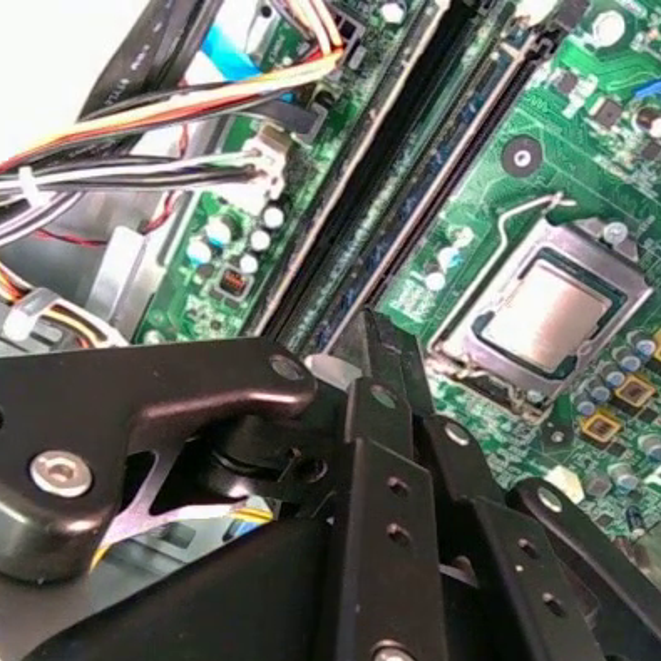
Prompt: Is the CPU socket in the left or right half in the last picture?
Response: right

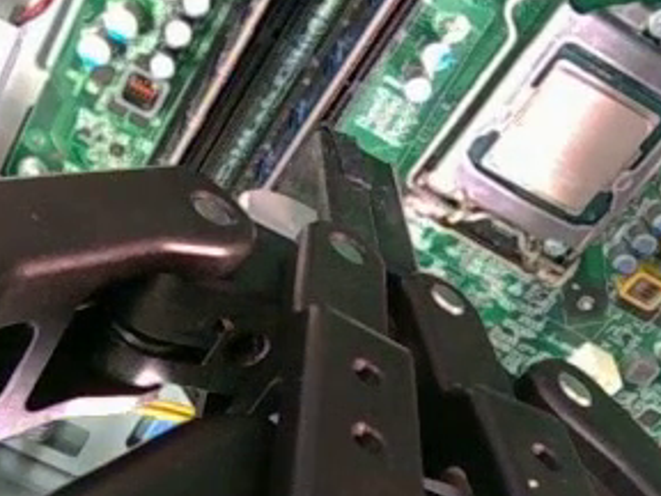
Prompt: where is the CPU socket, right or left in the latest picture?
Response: right

